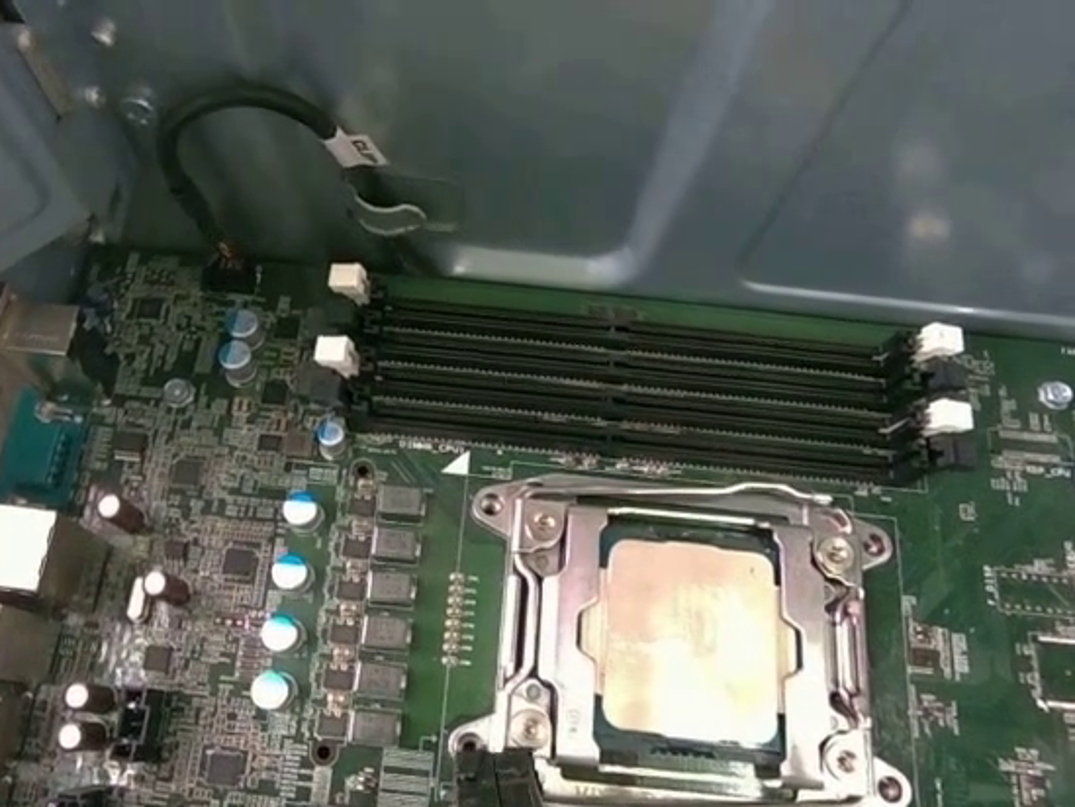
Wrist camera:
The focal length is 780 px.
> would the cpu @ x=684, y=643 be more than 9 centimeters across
Nope.
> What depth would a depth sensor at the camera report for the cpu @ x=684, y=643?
17.3 centimeters.
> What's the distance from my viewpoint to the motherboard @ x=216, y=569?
18.4 centimeters.
